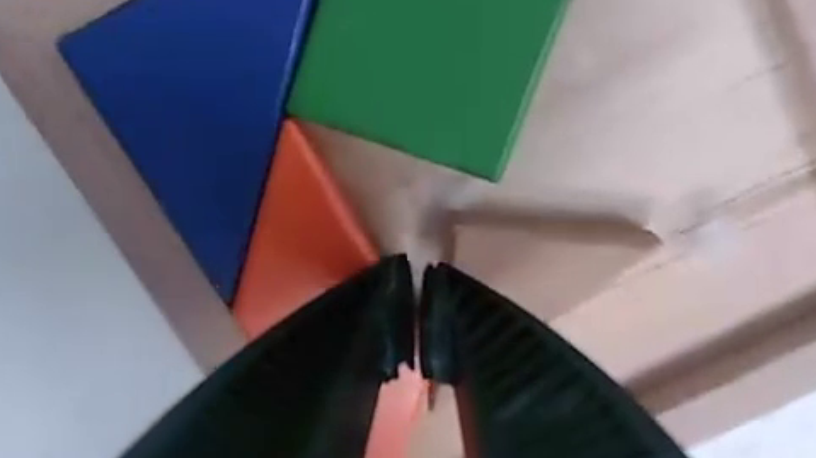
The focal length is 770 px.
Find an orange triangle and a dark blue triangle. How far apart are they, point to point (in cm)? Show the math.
Orange triangle: pixel (307, 256), depth ~ 12.4 cm
Dark blue triangle: pixel (206, 94), depth ~ 11.7 cm
Gap in the image plane ~ 2.9 cm
Depth gap = 12.4 - 11.7 = 0.7 cm
Total distance = sqrt(gap in the image plane**2 + depth gap**2) = sqrt(2.9**2 + 0.7**2) = 3.0 cm
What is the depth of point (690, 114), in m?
0.13
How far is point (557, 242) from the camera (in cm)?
13.2
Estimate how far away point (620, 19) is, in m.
0.12
